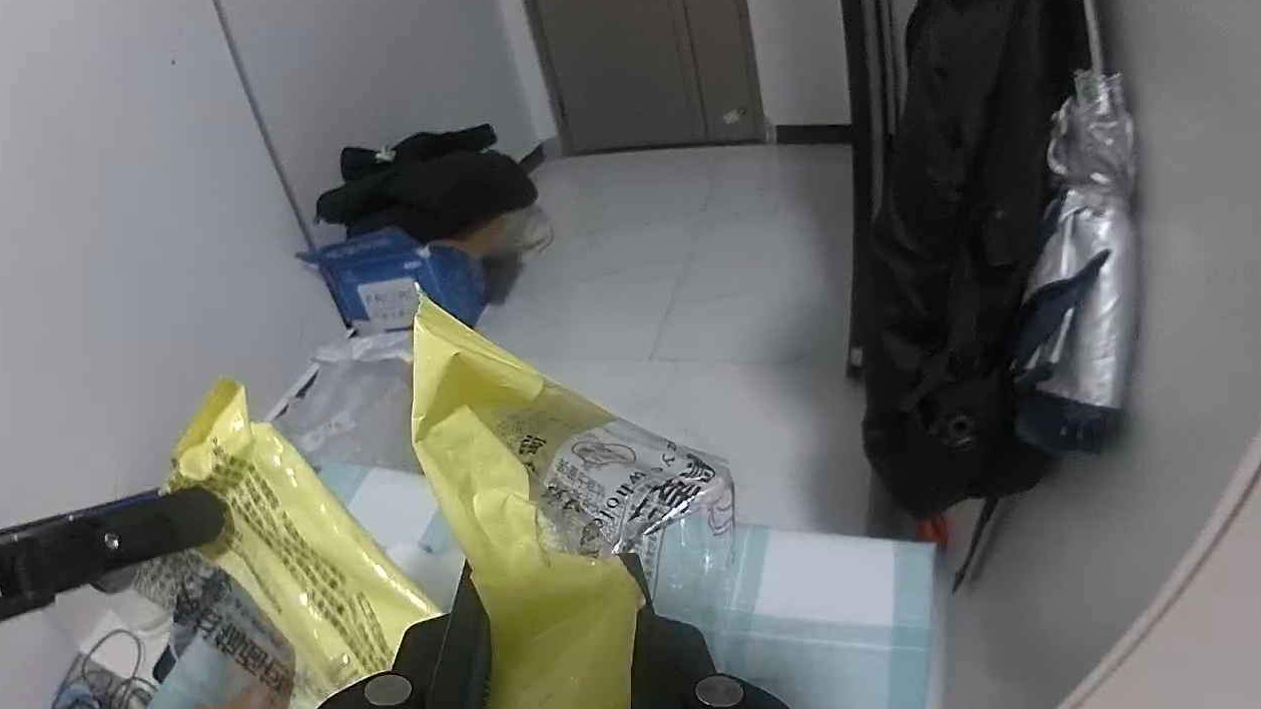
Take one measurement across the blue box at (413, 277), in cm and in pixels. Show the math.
Physical span ≈ 37.2 cm
Opposite edges: (327, 282), (482, 274)
Span in the image = sqrt((482 - 327)^2 + (282 - 274)^2) = 155 px
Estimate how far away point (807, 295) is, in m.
1.262
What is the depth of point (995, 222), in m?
0.286
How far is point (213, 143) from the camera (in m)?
1.018
